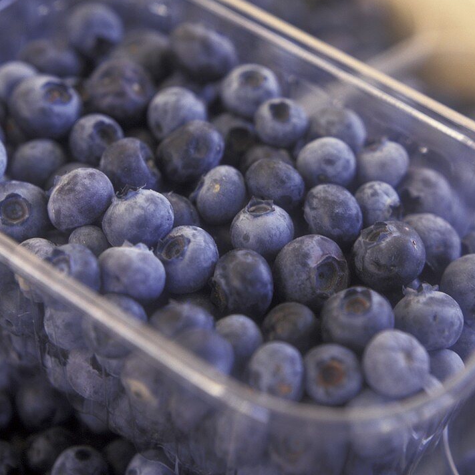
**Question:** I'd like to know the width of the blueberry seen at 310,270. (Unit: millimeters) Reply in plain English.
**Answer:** 16 millimetres

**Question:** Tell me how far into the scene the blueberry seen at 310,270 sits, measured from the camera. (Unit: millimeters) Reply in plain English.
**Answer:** I'd say 293 millimetres.

